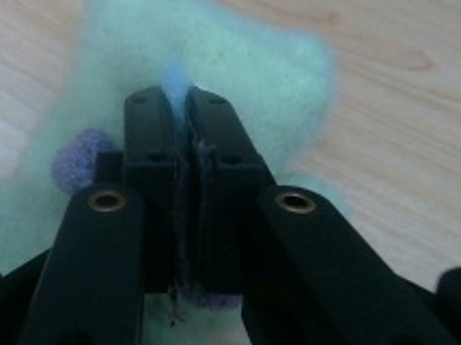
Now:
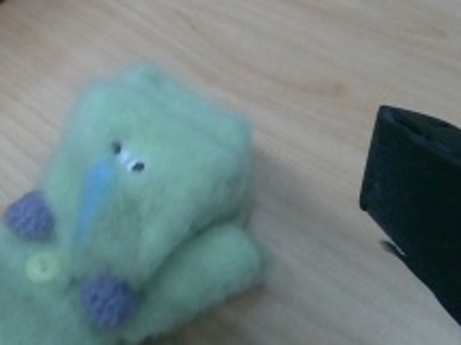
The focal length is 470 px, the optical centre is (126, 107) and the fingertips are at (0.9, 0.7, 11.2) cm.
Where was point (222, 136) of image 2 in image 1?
[304, 59]
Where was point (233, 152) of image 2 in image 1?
[325, 79]
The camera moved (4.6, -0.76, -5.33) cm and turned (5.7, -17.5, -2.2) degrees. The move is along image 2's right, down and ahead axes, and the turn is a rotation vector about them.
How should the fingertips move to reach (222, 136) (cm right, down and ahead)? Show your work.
Same point in image 1: (304, 59)
Lens distortion: small
Without the rotation = (304, 59) rotated by (-5.7, 17.5, 2.2) degrees = (496, 113)
Parallax in x = 496 - 222 = 274 px
Pixels from centre = 496 - 126 = 370 px
Depth = (focal length × move right - pixels from centre × move ahead) / parallax = (470 × 4.6 - 370 × (-5.33)) / 274 = (2162 - (-1972.1)) / 274 = 4134.1 / 274 = 15.1 cm
Right of the camera = (x - centre x) × depth / focal length = (222 - 126) × 15.1 / 470 = 3.1 cm
Down from the camera = (y - centre y) × depth / focal length = (136 - 107) × 15.1 / 470 = 0.9 cm
From the fingertips = (right, down, depth) - fingertips = (3.1, 0.9, 15.1) - (0.9, 0.7, 11.2) = (2.2, 0.2, 3.9) cm
Between the fingers? no
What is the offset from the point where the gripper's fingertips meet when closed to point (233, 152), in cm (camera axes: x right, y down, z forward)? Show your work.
Same point in image 1: (325, 79)
Lens distortion: small
Without the rotation = (325, 79) rotated by (-5.7, 17.5, 2.2) degrees = (527, 138)
Parallax in x = 527 - 233 = 294 px
Pixels from centre = 527 - 126 = 401 px
Depth = (focal length × move right - pixels from centre × move ahead) / parallax = (470 × 4.6 - 401 × (-5.33)) / 294 = (2162 - (-2137.33)) / 294 = 4299.33 / 294 = 14.6 cm
Right of the camera = (x - centre x) × depth / focal length = (233 - 126) × 14.6 / 470 = 3.3 cm
Down from the camera = (y - centre y) × depth / focal length = (152 - 107) × 14.6 / 470 = 1.4 cm
From the fingertips = (right, down, depth) - fingertips = (3.3, 1.4, 14.6) - (0.9, 0.7, 11.2) = (2.4, 0.7, 3.4) cm
Between the fingers? no
